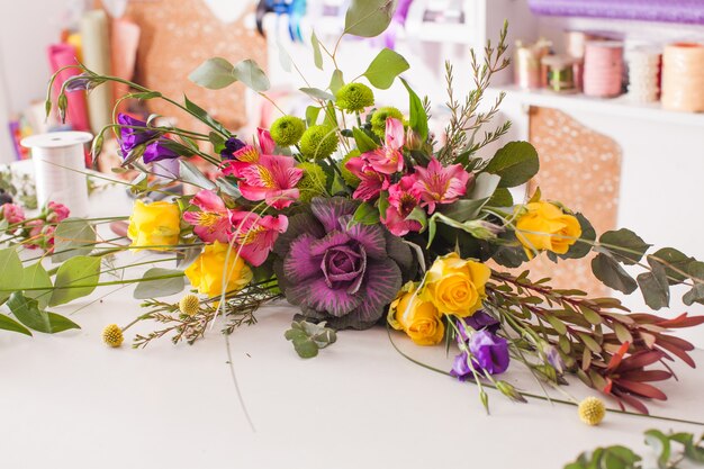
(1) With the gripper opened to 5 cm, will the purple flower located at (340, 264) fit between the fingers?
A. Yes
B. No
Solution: B
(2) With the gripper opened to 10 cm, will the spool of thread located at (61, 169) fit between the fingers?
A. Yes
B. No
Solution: A
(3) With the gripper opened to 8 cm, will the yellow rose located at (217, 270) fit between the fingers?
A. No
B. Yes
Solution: B
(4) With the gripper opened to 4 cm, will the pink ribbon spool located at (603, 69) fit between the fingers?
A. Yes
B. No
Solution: B
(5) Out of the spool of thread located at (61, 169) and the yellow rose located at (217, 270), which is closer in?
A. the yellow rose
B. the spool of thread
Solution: A
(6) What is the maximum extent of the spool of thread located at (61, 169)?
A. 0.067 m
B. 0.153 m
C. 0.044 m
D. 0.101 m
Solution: D
